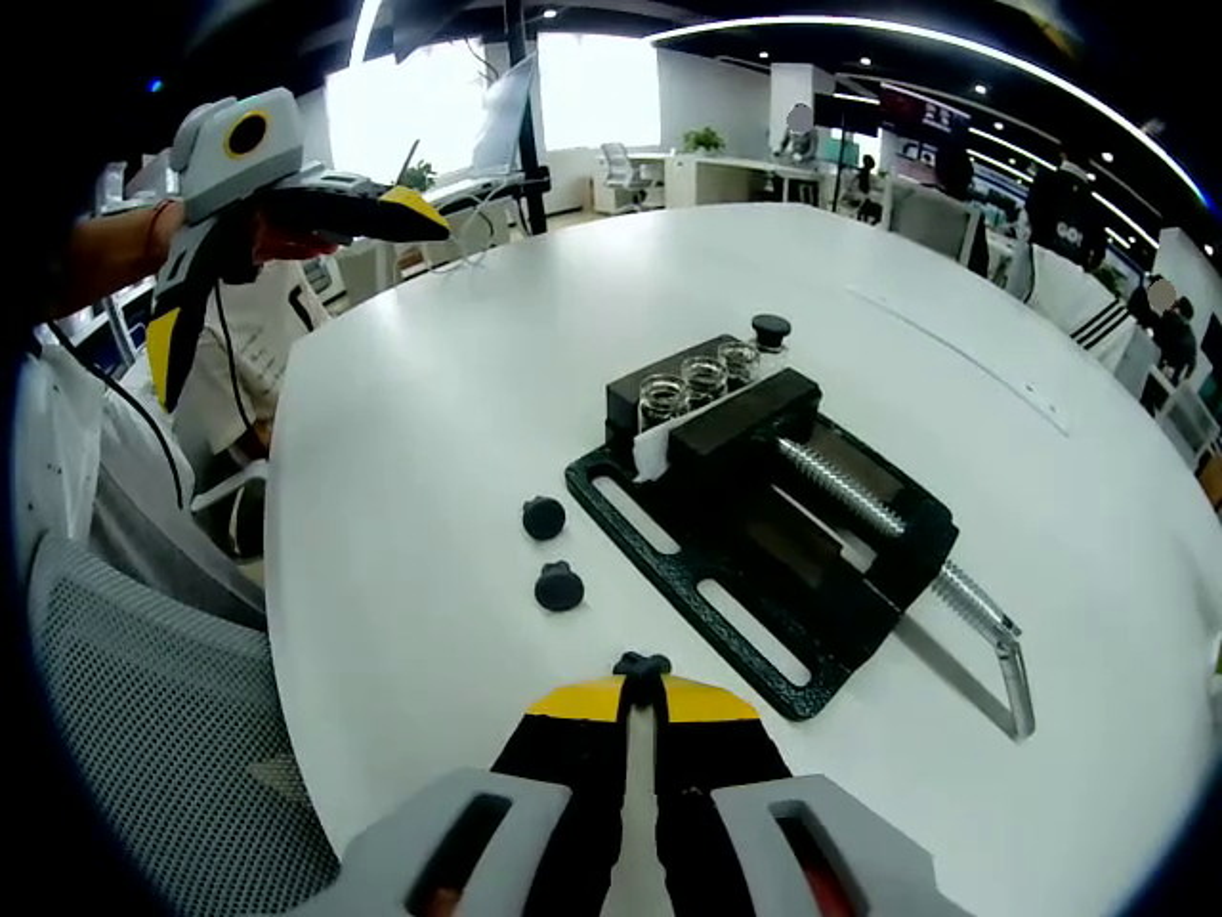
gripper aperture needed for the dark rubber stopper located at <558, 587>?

1.8 cm

